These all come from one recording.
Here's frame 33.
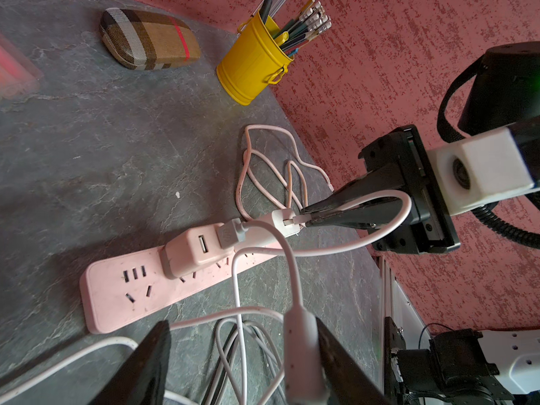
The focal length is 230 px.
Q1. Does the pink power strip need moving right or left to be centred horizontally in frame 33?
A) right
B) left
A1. A)

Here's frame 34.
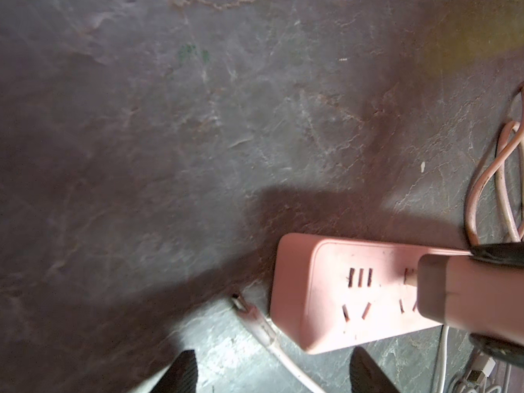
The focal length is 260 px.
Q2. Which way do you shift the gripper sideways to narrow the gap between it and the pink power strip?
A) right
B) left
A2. A)

